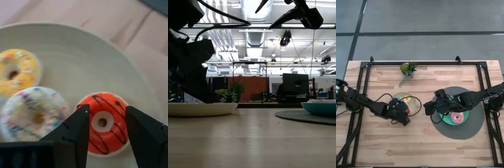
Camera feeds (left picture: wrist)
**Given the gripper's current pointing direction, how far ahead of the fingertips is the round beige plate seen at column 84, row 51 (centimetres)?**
5.8 cm

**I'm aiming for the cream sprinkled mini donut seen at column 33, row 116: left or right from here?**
Left

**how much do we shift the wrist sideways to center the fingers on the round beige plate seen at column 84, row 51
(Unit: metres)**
Left by 0.021 m

